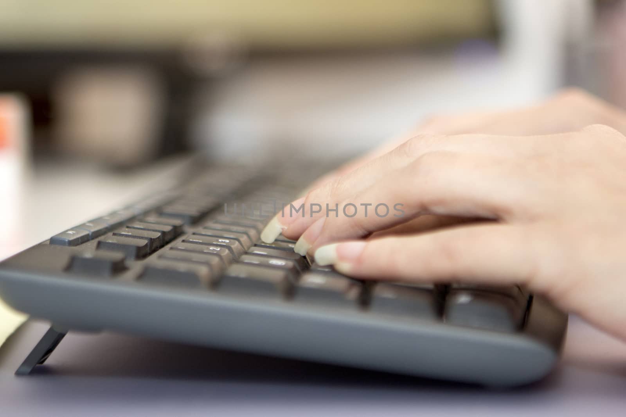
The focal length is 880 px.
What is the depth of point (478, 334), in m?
0.184
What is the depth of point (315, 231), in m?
0.221
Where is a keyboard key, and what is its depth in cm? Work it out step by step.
Pixel: (484, 310)
Edge pixels: (445, 304), (524, 315)
Size in pixels = √((524 − 445)² + (315 − 304)²) = 80 px
Actual size ≈ 1.7 cm
Distance from the camera = focal length × actual size ÷ size in pixels = 880 × 1.7 ÷ 80 = 18.7 cm
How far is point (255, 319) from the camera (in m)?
0.187
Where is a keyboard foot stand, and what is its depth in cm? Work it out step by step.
Pixel: (41, 351)
Edge pixels: (18, 374), (60, 330)
Size in pixels = √((60 − 18)² + (374 − 330)²) = 61 px
Actual size ≈ 1.4 cm
Distance from the camera = focal length × actual size ÷ size in pixels = 880 × 1.4 ÷ 61 = 20.2 cm
